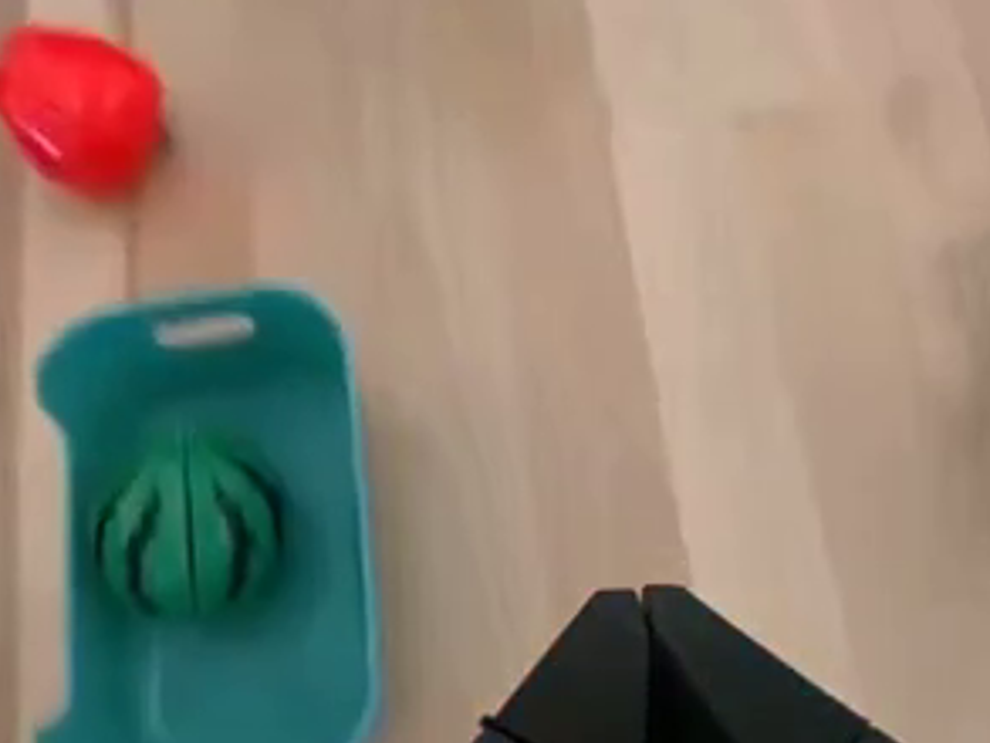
Which side edge, right or left, would the green striped melon ball leave the frame through if it took the longest horizontal path out?
Right
If this photo were flipped top-to-bottom, on which side would the green striped melon ball appear, left or right?
Left
